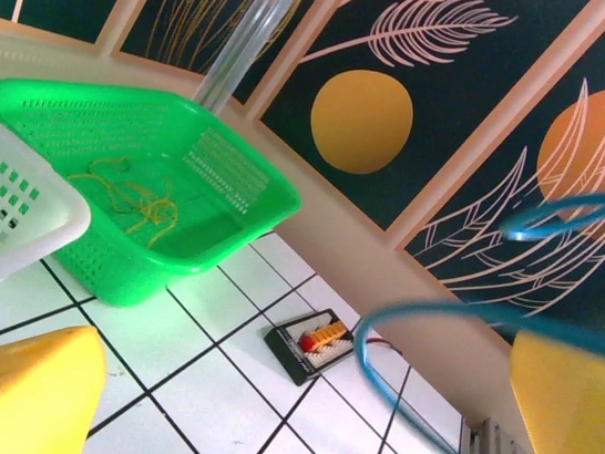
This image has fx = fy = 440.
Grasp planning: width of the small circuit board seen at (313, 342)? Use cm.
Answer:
6.8
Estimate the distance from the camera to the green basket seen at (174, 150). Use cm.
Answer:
69.3
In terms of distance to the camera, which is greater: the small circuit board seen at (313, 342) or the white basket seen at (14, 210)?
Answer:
small circuit board
